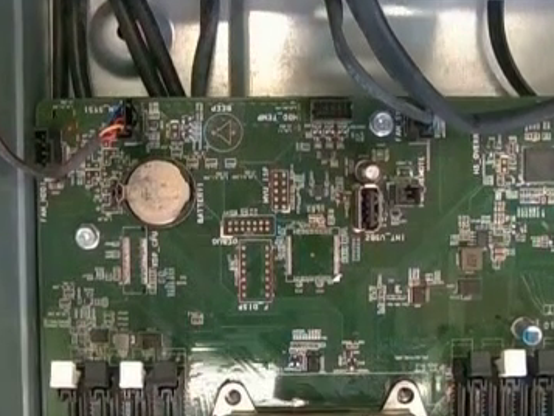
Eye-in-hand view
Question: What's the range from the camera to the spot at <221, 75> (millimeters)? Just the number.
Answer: 212

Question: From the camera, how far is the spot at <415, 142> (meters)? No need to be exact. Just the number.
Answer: 0.20

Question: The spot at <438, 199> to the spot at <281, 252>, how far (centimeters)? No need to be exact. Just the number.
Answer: 5

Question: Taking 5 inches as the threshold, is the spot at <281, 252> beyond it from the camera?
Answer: Yes

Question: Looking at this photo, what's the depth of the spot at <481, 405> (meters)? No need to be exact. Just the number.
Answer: 0.20

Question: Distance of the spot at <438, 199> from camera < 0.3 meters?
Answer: Yes

